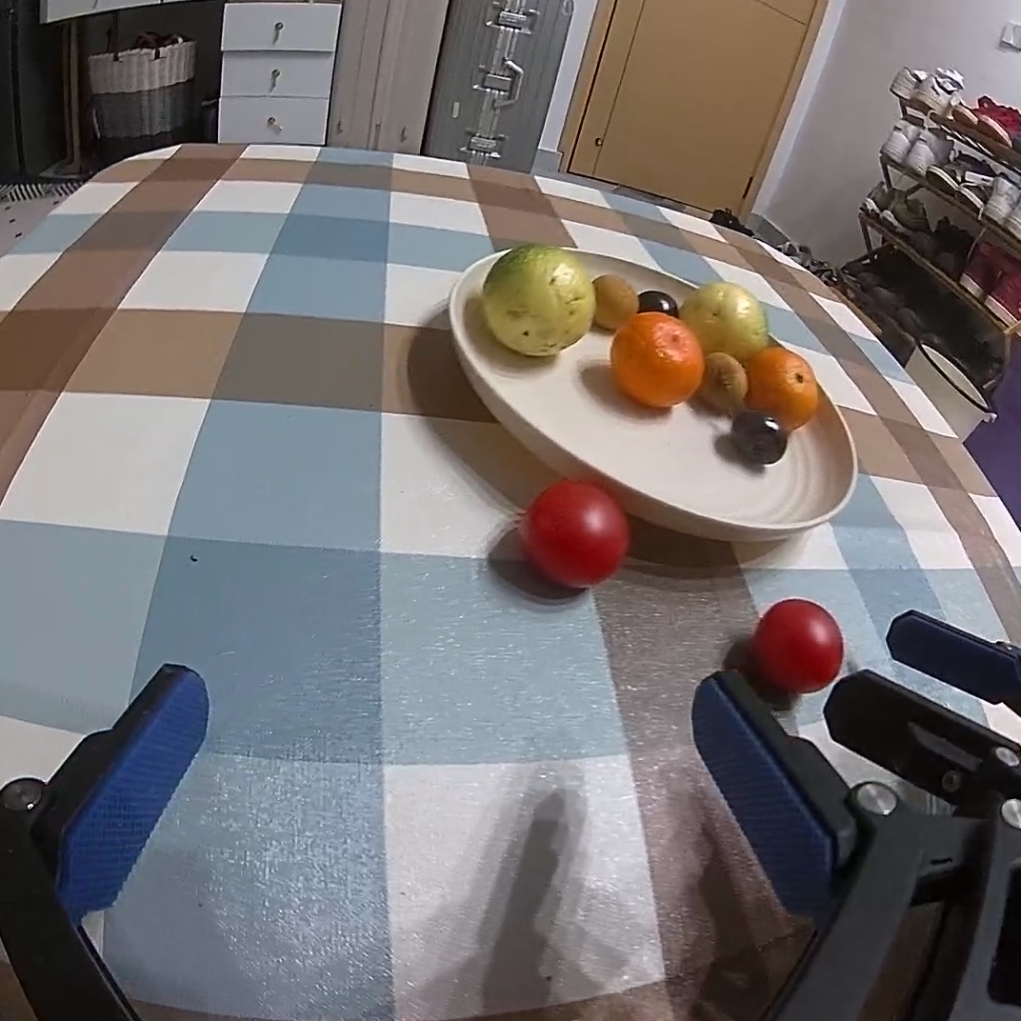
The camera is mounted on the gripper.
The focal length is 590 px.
[request] From the camera's viewpoint, should the small dark fruit at (759, 435) be moved right or left to close the sideways gap to the tomato at (573, 530)?
[reply] left
[request] To slide the small dark fruit at (759, 435) to the nearest side edge of the photo, which way should it move, right or left?
[reply] right
[request] Moving the cream plate at (674, 470) away from the photo's centre by pushing: which side is the pusher on, right or left?
[reply] left
